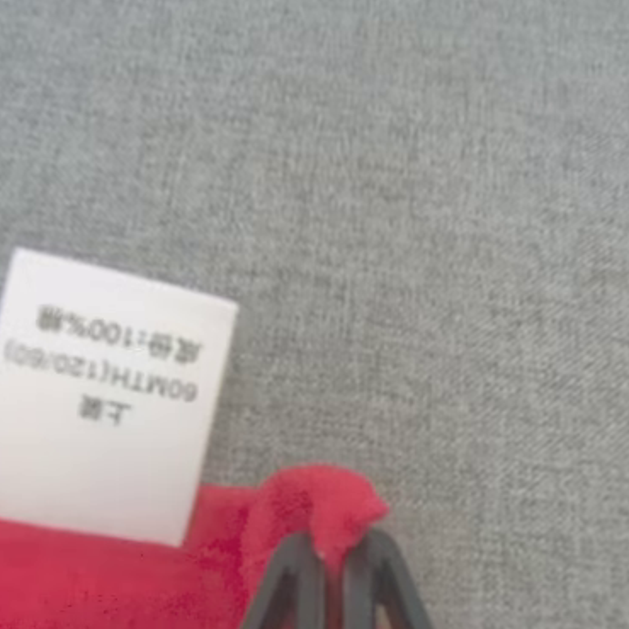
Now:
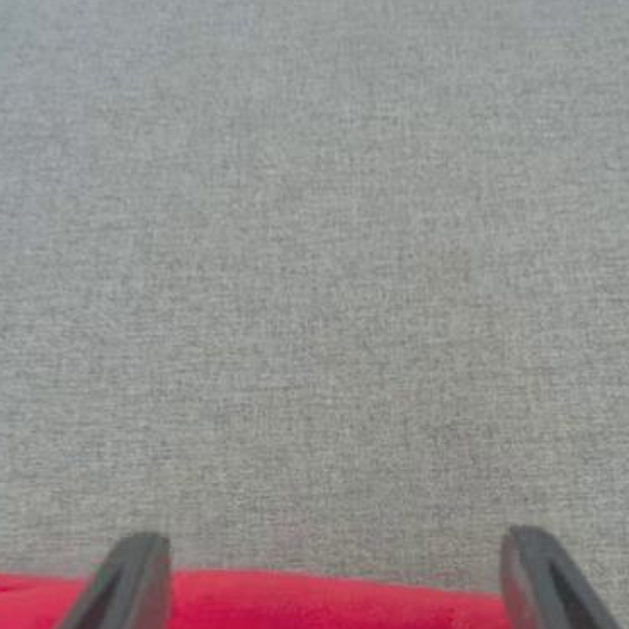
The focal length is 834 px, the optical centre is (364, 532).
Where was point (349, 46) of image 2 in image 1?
[274, 99]
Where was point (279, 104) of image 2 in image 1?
[109, 204]
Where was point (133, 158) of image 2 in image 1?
out of view
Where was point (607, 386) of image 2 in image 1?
out of view
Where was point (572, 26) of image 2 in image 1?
out of view
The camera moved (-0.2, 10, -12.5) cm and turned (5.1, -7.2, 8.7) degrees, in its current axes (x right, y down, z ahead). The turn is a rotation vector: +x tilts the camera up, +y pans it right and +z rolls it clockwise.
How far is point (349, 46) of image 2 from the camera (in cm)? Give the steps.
Same point in image 1: (274, 99)
Lens distortion: small
With the camera's turn undone = (274, 99) rotated by (-5.1, 7.2, -8.7) degrees = (325, 203)
Shift in y = 203 − 46 = 157 px
Pixels from centre = 203 − 532 = -329 px
Depth = (focal length × move down − pixels from centre × move ahead) ÷ shift = (834 × 10 − (-329) × (-12.5)) ÷ 157 = (8340 − 4112.5) ÷ 157 = 4227.5 ÷ 157 = 26.9 cm
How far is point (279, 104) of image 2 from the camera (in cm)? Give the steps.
Same point in image 1: (109, 204)
Lens distortion: small
With the camera's turn undone = (109, 204) rotated by (-5.1, 7.2, -8.7) degrees = (187, 327)
Shift in y = 327 − 104 = 223 px
Pixels from centre = 327 − 532 = -205 px
Depth = (focal length × move down − pixels from centre × move ahead) ÷ shift = (834 × 10 − (-205) × (-12.5)) ÷ 223 = (8340 − 2562.5) ÷ 223 = 5777.5 ÷ 223 = 25.9 cm
